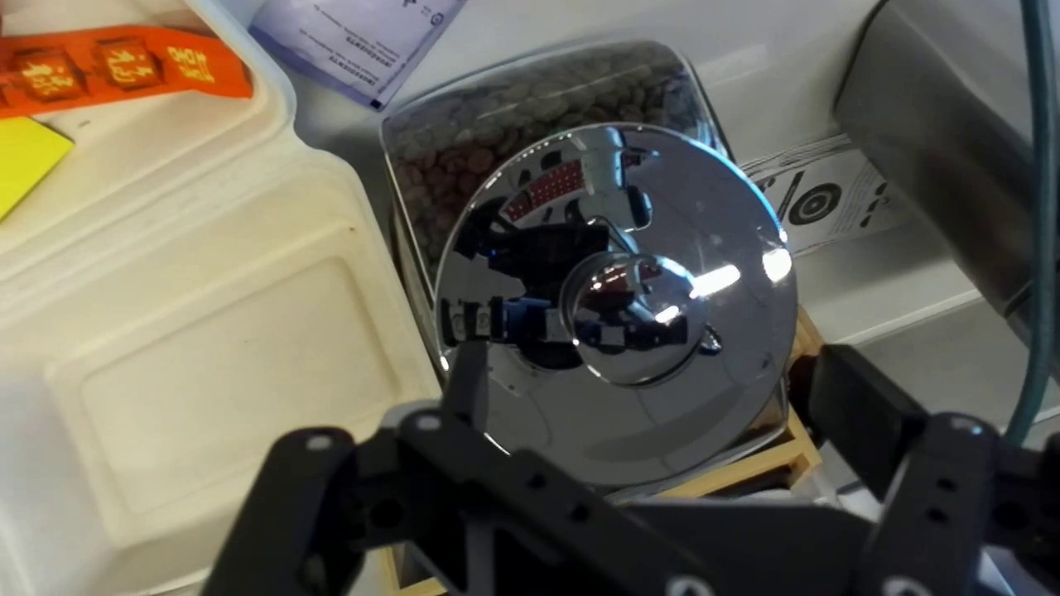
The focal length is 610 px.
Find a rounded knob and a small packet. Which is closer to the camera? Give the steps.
Rounded knob: at (631, 300), depth ≈ 20.0 cm
Small packet: at (354, 44), depth ≈ 26.2 cm
Depths: 20.0 < 26.2
Closer to the camera: rounded knob
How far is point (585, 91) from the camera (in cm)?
23.4
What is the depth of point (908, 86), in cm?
34.3
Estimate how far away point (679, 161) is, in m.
0.21
